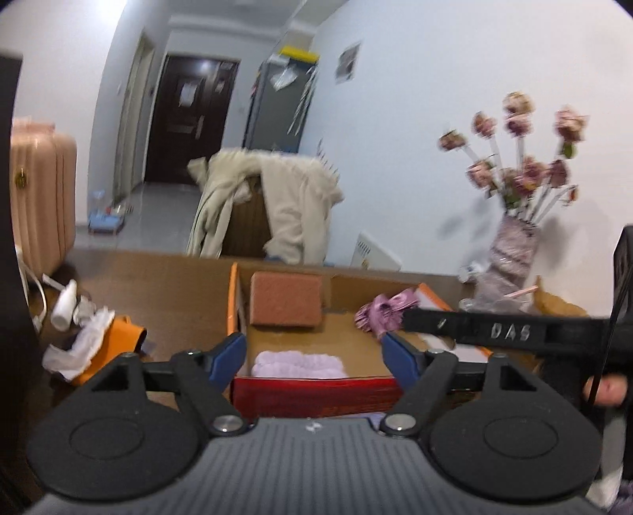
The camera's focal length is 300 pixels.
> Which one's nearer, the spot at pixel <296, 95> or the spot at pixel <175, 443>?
The spot at pixel <175, 443>
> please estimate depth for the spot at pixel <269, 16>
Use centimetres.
Roughly 283 cm
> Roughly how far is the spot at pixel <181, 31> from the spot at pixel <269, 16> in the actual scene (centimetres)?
Roughly 143 cm
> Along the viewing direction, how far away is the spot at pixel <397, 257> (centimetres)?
Roughly 133 cm
